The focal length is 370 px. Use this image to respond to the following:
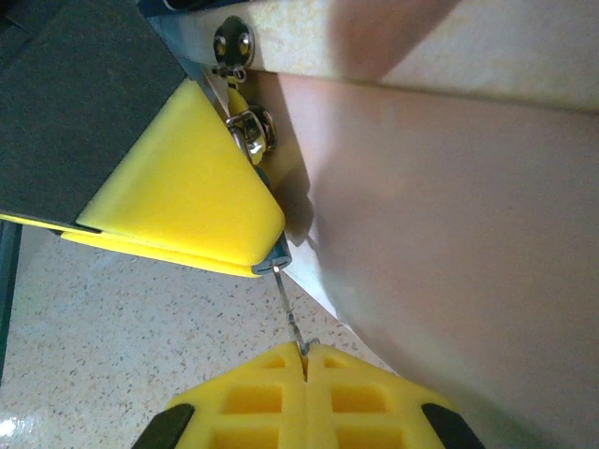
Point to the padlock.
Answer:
(274, 254)

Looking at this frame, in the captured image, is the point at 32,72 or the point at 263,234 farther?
the point at 263,234

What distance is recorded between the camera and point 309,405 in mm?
64

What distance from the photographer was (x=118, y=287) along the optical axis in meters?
0.313

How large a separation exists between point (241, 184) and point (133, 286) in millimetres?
265

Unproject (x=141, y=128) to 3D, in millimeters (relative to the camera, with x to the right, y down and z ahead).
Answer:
(-30, -19, 69)

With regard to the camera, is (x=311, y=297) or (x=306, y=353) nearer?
(x=306, y=353)

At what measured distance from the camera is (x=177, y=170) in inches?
2.80

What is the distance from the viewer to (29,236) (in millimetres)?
467

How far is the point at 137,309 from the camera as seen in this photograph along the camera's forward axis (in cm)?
28.5

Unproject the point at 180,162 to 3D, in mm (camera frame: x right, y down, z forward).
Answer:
(-23, -13, 71)

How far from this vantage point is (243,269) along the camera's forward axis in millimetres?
95

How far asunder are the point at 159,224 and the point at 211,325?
185mm

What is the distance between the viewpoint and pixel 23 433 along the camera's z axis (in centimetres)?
25.4

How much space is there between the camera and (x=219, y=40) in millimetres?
92

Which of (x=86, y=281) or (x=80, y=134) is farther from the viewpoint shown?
(x=86, y=281)

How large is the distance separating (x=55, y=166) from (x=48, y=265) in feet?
1.334

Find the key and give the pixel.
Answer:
(290, 313)

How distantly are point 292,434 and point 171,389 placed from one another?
0.196m
